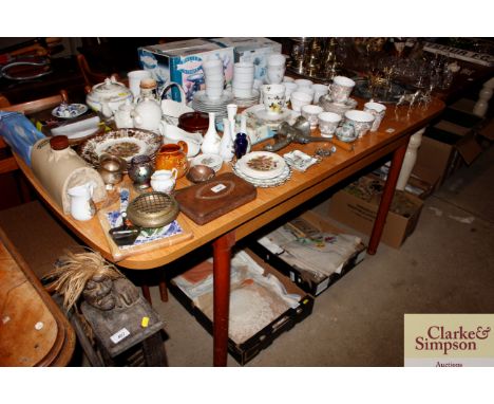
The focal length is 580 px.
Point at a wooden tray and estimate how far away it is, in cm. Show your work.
Position in the image: (138, 248)
Endpoints: (102, 231), (190, 238)
Span in the image = √((190 − 102)² + (238 − 231)²) = 88 px
Physical span ≈ 24.4 cm
Distance = focal length × physical span ÷ span in the image = 580 × 24.4 ÷ 88 = 160.8 cm
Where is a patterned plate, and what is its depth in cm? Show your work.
Position in the image: (121, 145)
Endpoints: (79, 150), (162, 139)
Span in the image = √((162 − 79)² + (150 − 139)²) = 84 px
Physical span ≈ 28.4 cm
Distance = focal length × physical span ÷ span in the image = 580 × 28.4 ÷ 84 = 196.1 cm
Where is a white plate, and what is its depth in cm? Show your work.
Position in the image: (265, 181)
Endpoints: (233, 171), (288, 179)
Span in the image = √((288 − 233)² + (179 − 171)²) = 56 px
Physical span ≈ 18.0 cm
Distance = focal length × physical span ÷ span in the image = 580 × 18.0 ÷ 56 = 186.4 cm
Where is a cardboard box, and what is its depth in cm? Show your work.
Position in the image: (266, 331)
Endpoints: (195, 318), (309, 314)
Span in the image = √((309 − 195)² + (318 − 314)²) = 114 px
Physical span ≈ 45.4 cm
Distance = focal length × physical span ÷ span in the image = 580 × 45.4 ÷ 114 = 231.0 cm
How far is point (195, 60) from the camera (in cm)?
220.6
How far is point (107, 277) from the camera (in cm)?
171.8
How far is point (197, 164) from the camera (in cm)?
190.8
